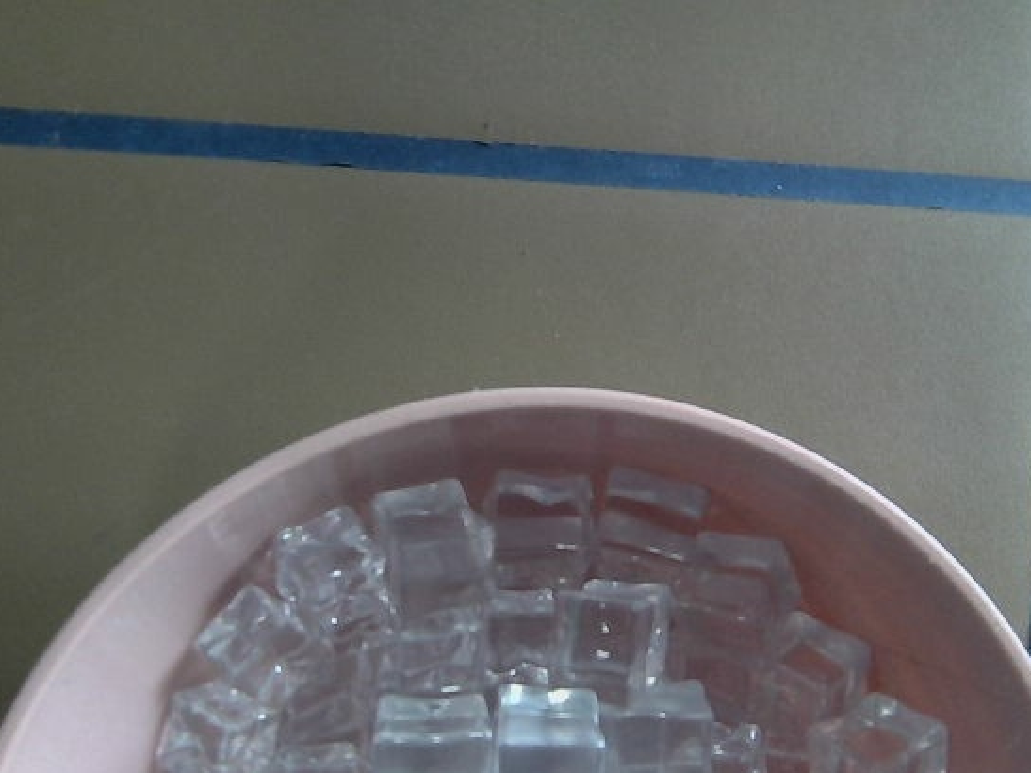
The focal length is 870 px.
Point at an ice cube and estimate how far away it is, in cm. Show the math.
Pixel: (217, 738)
Opposite edges: (166, 723), (269, 758)
Span in the image = sqrt((269 - 166)^2 + (758 - 723)^2) = 109 px
True span: about 2.4 cm
Depth = focal length * true span / span in the image = 870 * 2.4 / 109 = 19.2 cm
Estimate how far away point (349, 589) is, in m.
0.193
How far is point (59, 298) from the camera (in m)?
0.241
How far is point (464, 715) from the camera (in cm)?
19.2
